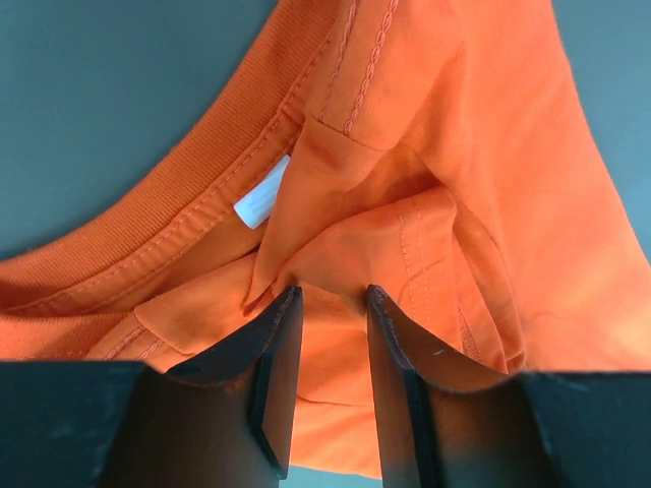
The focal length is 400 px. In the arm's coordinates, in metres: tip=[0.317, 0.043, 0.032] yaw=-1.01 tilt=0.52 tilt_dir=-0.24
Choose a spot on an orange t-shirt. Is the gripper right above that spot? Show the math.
Orange t-shirt: at (446, 182)
Going straight down, the gripper lands at: (333, 295)
Error right in the picture ≈ 0.043 m
Error up in the picture ≈ 0.039 m
Picture right, in the arm's axes = (cos(yaw), sin(yaw)) = (cos(-1.01), sin(-1.01)) = (0.532, -0.847)
Picture up, in the arm's axes = (-sin(yaw), cos(yaw)) = (0.847, 0.532)
Move = error right · picture right + error up · picture up = 0.043 · (0.532, -0.847) + 0.039 · (0.847, 0.532) = (0.056, -0.016) m
New position = tip + move = (0.317, 0.043) + (0.056, -0.016) = (0.373, 0.027) m
Distance to move = √(0.056² + (-0.016)²) = 0.058 m
Lined up (within 0.02 m)? 0.058 ≥ 0.02, so no
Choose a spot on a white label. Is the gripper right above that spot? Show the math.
White label: at (254, 207)
Going straight down, the gripper lands at: (333, 295)
Error right in the picture ≈ -0.025 m
Error up in the picture ≈ 0.038 m
Picture right, in the arm's axes = (cos(yaw), sin(yaw)) = (cos(-1.01), sin(-1.01)) = (0.532, -0.847)
Picture up, in the arm's axes = (-sin(yaw), cos(yaw)) = (0.847, 0.532)
Move = error right · picture right + error up · picture up = -0.025 · (0.532, -0.847) + 0.038 · (0.847, 0.532) = (0.019, 0.041) m
New position = tip + move = (0.317, 0.043) + (0.019, 0.041) = (0.336, 0.084) m
Distance to move = √(0.019² + 0.041²) = 0.045 m
Lined up (within 0.02 m)? 0.045 ≥ 0.02, so no
